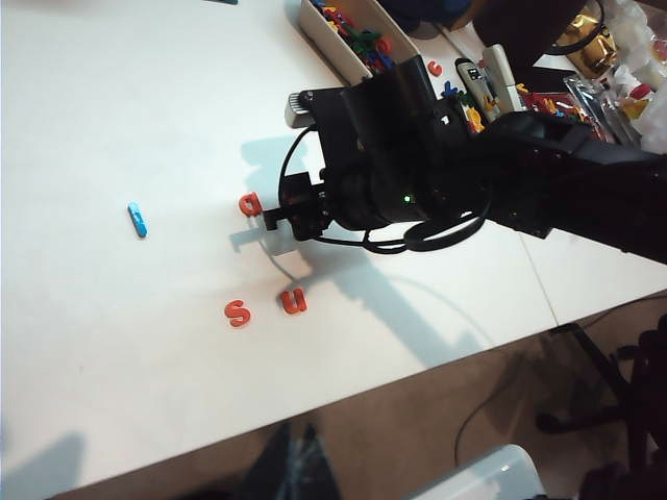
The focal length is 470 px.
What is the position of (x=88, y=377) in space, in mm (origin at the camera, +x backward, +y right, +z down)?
(-363, -194, 96)

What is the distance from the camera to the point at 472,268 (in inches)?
24.01

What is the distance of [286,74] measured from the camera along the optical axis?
0.576m

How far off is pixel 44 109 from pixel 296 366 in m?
0.323

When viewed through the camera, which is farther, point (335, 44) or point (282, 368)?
point (335, 44)

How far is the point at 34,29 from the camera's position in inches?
17.42

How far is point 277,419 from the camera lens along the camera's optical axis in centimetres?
42.1

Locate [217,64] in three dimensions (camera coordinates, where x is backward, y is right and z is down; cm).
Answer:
(-53.1, -14.0, -21.0)

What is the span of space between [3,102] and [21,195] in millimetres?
89

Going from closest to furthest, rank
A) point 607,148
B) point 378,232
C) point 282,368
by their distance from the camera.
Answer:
point 607,148 → point 282,368 → point 378,232

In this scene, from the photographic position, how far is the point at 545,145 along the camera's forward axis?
0.263 meters

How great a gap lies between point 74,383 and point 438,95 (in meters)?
0.596

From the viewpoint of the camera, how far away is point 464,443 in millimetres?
1439

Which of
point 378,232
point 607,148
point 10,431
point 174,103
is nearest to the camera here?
point 607,148

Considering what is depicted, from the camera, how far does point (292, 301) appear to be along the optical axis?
0.466m

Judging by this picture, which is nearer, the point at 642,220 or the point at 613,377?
the point at 642,220

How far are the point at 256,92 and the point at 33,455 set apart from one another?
1.335 ft

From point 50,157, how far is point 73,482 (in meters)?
0.262

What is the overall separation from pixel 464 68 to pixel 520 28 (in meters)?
0.134

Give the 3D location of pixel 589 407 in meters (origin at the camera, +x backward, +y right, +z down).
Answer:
(-1.753, 0.910, 0.578)

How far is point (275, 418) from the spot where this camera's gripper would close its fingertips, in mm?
347

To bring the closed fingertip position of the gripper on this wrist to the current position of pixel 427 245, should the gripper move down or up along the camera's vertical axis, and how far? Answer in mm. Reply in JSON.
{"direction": "up", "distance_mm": 42}

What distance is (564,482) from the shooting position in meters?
1.568

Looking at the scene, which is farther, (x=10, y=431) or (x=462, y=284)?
(x=462, y=284)

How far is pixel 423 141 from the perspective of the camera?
0.311m

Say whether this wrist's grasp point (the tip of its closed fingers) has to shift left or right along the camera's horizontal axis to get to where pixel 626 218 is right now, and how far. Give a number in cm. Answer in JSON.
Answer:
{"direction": "right", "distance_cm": 16.0}

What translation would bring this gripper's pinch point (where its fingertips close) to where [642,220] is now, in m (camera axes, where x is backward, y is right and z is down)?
(-0.153, 0.166, -0.054)
